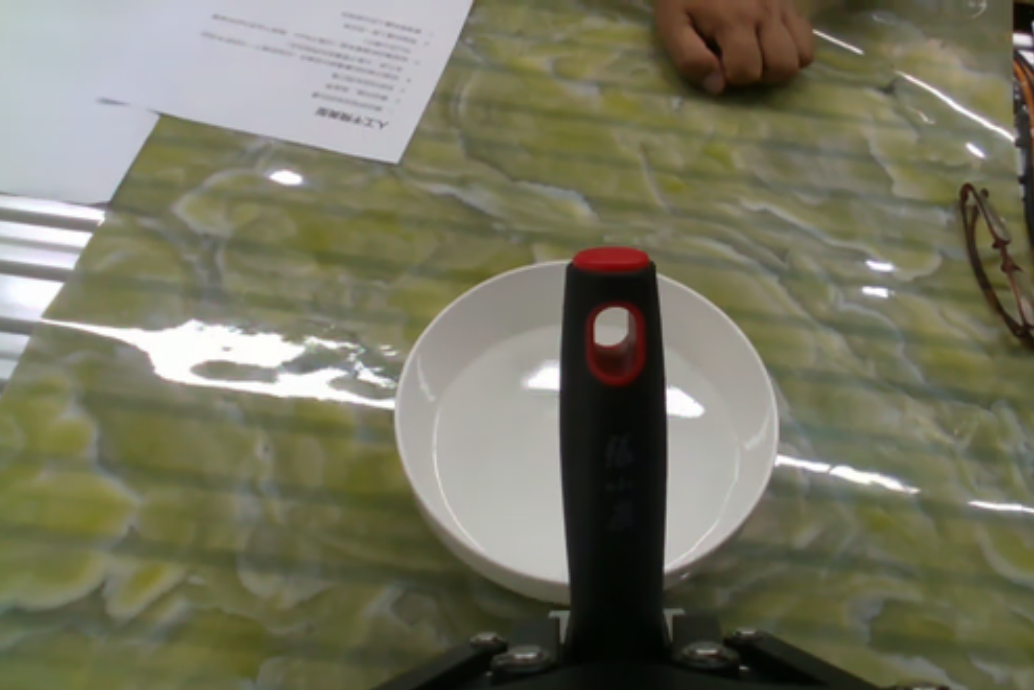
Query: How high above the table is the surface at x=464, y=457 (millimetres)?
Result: ~38 millimeters
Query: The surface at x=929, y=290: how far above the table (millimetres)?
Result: ~0 millimeters
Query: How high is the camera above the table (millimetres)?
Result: ~466 millimeters
